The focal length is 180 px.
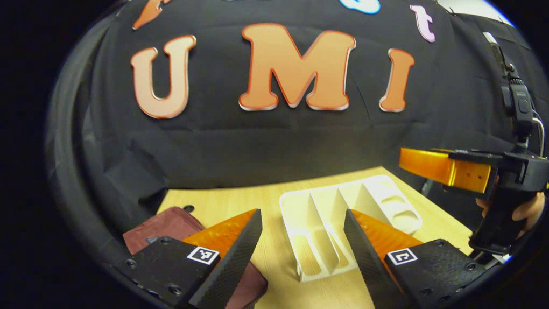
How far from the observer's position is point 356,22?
0.354 metres

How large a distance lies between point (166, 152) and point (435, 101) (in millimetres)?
1193

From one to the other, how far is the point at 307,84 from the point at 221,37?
0.308 metres

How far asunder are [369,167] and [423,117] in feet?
1.277

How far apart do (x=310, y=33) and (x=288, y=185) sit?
0.649 m

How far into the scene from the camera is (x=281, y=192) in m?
0.672

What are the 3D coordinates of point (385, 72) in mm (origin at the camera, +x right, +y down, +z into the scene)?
(387, -333, 455)

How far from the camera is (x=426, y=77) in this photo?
452 millimetres

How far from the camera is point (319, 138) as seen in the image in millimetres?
608

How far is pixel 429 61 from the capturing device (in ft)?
1.343

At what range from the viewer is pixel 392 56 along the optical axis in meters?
0.404

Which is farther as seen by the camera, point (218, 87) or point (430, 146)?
point (430, 146)

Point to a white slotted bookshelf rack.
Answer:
(326, 210)

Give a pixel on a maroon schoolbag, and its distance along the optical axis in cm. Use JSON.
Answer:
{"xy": [167, 225], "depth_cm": 39.7}

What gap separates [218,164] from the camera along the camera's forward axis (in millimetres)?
625

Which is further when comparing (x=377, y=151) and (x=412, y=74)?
(x=377, y=151)

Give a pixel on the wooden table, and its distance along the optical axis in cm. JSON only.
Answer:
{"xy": [225, 201], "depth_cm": 63.0}

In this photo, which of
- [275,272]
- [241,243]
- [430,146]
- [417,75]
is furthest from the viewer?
[430,146]

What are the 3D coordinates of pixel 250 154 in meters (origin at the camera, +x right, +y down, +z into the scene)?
(-0.089, 0.001, 0.616)

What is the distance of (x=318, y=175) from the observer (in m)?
0.714
